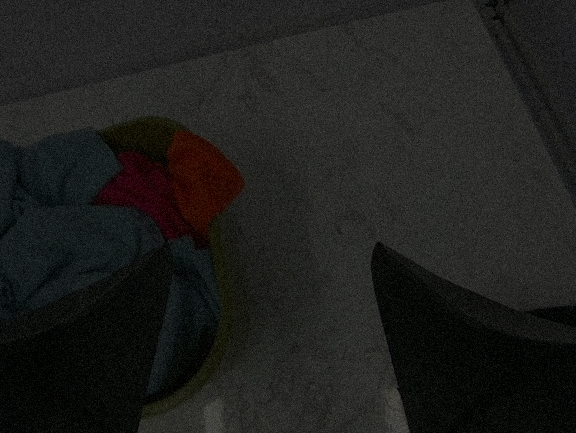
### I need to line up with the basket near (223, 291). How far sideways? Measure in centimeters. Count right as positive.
-4.0

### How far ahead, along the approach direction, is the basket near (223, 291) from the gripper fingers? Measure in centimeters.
6.9

